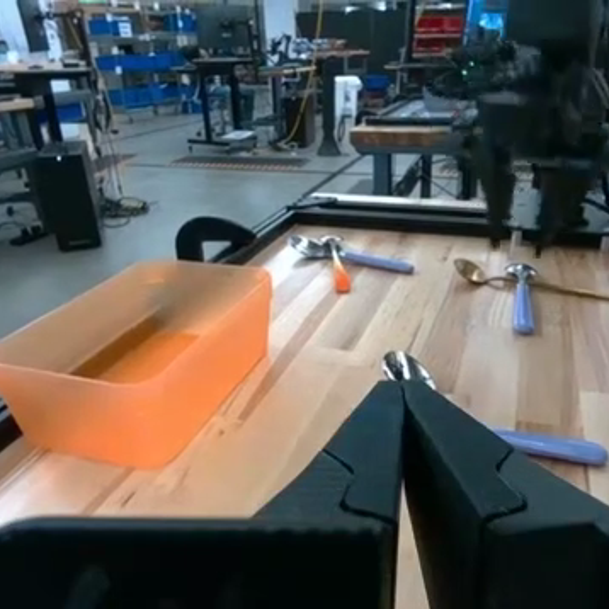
[INFO] nearer item, the gold spoon at pixel x=470, y=271 vs the orange tray at pixel x=87, y=392: The orange tray
[INFO] est. distance the gold spoon at pixel x=470, y=271 to the orange tray at pixel x=87, y=392: 411 mm
[INFO] the orange tray at pixel x=87, y=392 physical width: 194 mm
